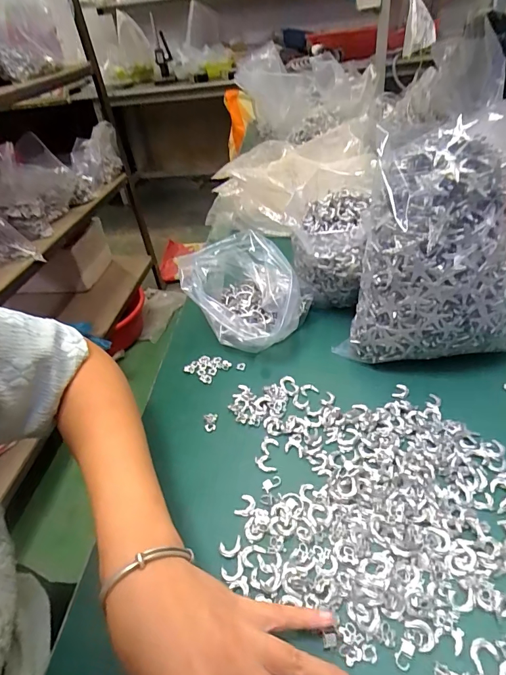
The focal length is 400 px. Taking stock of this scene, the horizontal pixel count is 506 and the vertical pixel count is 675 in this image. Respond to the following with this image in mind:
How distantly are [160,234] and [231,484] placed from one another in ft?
7.225

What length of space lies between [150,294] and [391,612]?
1.803m

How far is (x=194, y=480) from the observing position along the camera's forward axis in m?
0.363

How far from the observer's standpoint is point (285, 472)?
0.365 metres

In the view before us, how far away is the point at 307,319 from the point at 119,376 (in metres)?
0.266

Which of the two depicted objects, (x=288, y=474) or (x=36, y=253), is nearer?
(x=288, y=474)

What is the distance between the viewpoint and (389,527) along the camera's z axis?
1.009 ft

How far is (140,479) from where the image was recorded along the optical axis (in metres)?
0.299

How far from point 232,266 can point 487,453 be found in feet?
1.182

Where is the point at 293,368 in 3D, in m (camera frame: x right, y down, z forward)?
(0.048, 0.036, 0.474)

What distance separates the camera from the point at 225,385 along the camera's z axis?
0.459m

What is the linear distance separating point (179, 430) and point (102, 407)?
0.101m

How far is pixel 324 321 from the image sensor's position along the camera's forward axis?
0.530m

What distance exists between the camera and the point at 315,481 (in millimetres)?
354

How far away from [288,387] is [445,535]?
20.1cm

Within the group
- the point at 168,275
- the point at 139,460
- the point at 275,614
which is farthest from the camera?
the point at 168,275

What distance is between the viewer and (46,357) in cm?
31.5

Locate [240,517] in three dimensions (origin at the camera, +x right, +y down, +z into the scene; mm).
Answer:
(-10, 150, 335)

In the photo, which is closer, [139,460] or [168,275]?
[139,460]

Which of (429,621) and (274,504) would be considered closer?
(429,621)

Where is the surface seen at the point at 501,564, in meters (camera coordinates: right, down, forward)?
(0.178, 0.163, 0.288)

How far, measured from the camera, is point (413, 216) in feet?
1.219

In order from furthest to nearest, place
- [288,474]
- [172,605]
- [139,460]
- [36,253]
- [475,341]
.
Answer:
1. [36,253]
2. [475,341]
3. [288,474]
4. [139,460]
5. [172,605]
